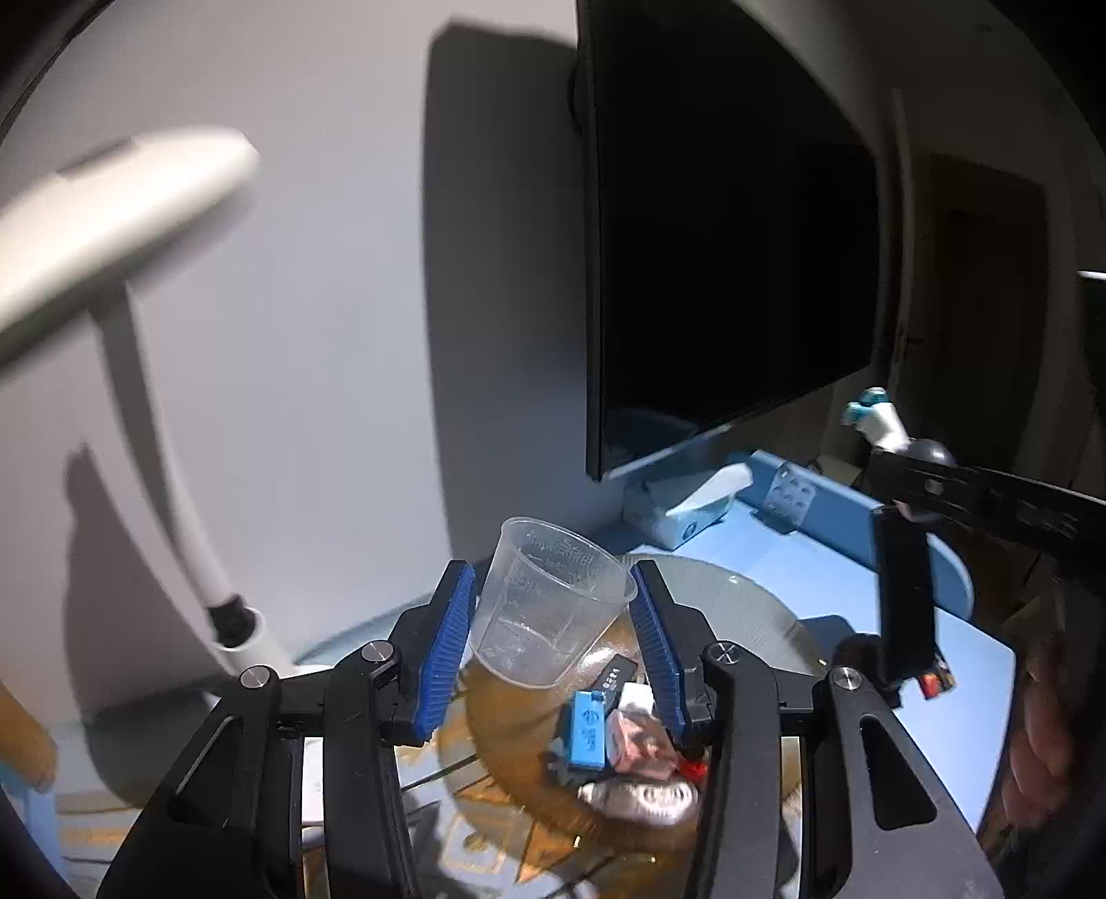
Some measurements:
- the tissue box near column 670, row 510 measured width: 7.1cm
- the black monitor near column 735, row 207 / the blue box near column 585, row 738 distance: 49.3cm
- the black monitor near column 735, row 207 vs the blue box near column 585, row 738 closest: the blue box
